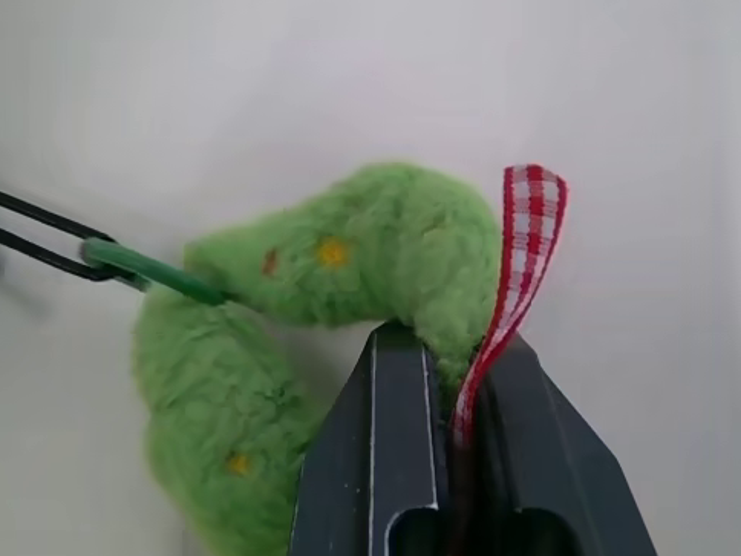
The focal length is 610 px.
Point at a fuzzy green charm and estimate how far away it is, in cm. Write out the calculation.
Location: (400, 241)
Endpoints: (165, 488), (448, 178)
Size in pixels = sqrt((448 - 165)^2 + (488 - 178)^2) = 420 px
Real size ≈ 6.0 cm
Distance from the camera = focal length * real size / size in pixels = 610 * 6.0 / 420 = 8.7 cm
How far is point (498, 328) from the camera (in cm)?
7.4
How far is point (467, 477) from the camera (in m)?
0.071
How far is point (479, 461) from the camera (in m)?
0.068
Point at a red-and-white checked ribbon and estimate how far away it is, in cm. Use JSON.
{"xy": [535, 193], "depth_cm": 7.4}
